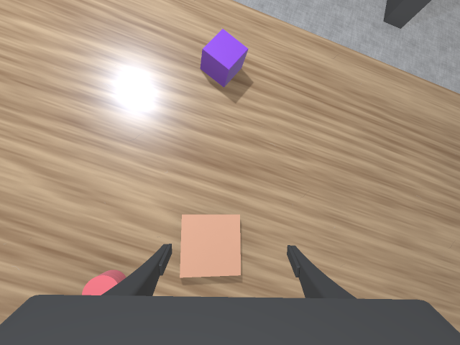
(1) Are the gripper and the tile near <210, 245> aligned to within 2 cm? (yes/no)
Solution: No.
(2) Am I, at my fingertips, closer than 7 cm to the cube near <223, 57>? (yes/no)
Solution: No.
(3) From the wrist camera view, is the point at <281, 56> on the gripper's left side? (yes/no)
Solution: No.
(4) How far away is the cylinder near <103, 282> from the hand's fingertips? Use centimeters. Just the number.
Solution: 9.6
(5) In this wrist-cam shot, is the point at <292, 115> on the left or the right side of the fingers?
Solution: right
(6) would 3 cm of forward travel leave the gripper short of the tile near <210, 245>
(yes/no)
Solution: Yes.
